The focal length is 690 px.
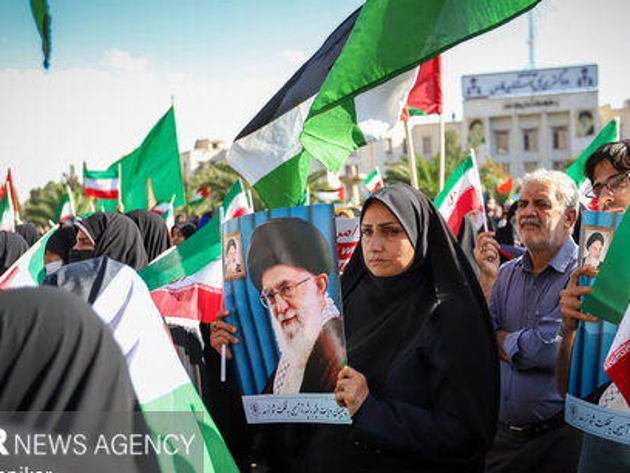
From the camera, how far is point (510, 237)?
23.6 feet

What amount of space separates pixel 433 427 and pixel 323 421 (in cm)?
38

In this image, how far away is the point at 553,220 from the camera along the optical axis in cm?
292

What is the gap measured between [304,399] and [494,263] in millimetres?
1582

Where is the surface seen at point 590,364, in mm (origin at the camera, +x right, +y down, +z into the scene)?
(868, 401, 2138)

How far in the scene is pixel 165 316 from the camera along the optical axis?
319 cm

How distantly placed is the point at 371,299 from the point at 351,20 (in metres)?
1.35

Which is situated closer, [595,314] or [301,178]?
[595,314]

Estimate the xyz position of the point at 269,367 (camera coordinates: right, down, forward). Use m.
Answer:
(-0.16, 0.45, 2.40)

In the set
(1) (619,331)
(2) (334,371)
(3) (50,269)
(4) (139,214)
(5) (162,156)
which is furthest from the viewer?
(5) (162,156)

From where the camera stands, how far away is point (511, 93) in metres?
69.3

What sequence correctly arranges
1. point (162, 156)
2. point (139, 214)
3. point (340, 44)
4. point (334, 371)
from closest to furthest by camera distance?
1. point (334, 371)
2. point (340, 44)
3. point (139, 214)
4. point (162, 156)

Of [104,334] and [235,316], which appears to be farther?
[235,316]

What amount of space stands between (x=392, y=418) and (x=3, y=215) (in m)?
7.11

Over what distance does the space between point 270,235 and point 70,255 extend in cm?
322

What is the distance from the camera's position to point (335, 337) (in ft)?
7.54

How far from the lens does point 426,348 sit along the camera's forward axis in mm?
2416

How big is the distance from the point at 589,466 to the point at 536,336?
64 centimetres

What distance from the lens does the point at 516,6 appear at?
7.97 ft

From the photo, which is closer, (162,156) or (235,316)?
(235,316)

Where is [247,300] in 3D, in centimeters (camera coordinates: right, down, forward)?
(-24, 23, 247)

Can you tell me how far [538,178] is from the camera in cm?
302

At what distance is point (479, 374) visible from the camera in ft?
7.79
